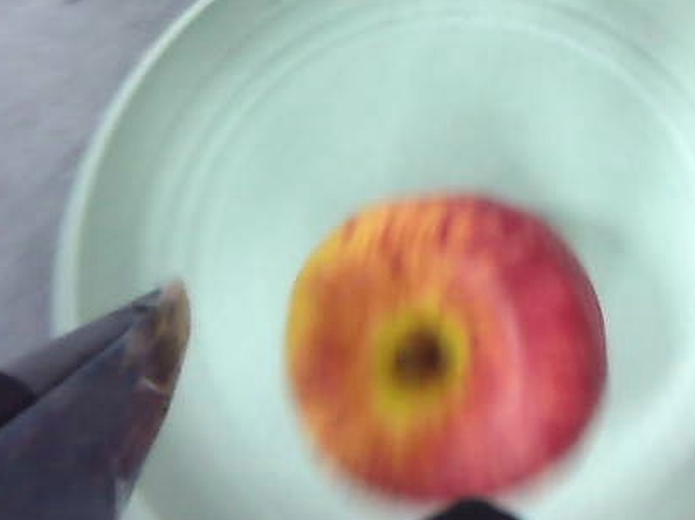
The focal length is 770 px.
If you guide a person sharing the camera's view toward the green plate at <512, 53> by clock directions, with 12 straight ahead, is it closer to 9 o'clock or 3 o'clock? 3 o'clock
After turning this image 90 degrees to the right, is the green plate at <512, 53> in the top or bottom half? bottom
